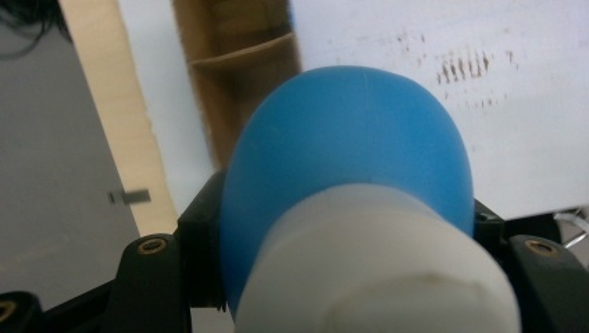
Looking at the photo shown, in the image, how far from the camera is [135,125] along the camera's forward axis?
18.22 inches

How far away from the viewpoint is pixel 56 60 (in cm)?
108.4

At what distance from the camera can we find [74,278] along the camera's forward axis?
1.264 meters

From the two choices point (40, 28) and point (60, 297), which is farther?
point (60, 297)

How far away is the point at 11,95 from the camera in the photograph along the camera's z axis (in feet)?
3.650

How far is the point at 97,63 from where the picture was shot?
446 mm

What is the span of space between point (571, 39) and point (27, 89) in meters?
1.539

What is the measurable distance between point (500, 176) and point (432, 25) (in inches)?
9.61

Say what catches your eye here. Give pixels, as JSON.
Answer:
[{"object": "box", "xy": [238, 71]}, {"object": "bottle", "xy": [347, 182]}]

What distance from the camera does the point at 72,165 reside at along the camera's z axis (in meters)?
1.160

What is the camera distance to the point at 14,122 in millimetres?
1132

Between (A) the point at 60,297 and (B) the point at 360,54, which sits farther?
(A) the point at 60,297

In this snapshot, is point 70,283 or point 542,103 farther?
point 70,283

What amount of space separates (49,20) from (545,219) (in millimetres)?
1517

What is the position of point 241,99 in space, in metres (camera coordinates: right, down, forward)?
(-0.076, -0.096, 0.428)

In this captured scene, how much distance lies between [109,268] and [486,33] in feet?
4.810

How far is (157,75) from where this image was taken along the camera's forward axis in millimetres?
439

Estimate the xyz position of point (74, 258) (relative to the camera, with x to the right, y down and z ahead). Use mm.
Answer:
(-917, 383, 1244)
